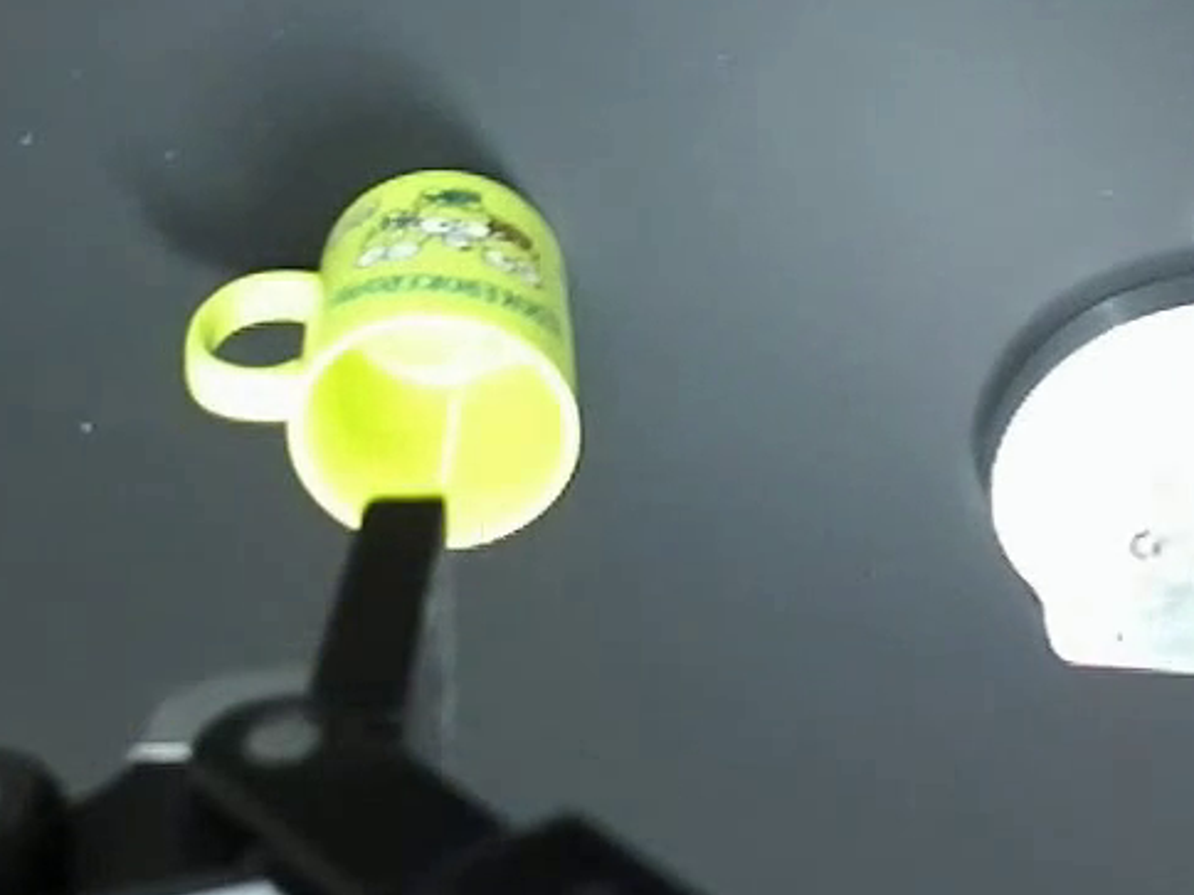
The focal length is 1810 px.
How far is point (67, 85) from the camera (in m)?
0.580
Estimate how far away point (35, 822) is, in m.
0.106
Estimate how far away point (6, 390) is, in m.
0.642
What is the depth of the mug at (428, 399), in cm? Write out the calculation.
True size ≈ 11.0 cm
Opposite edges: (326, 245), (514, 529)
Size in pixels = √((514 - 326)² + (529 - 245)²) = 341 px
Depth = focal length × true size / size in pixels = 1810 × 11.0 / 341 = 58.4 cm
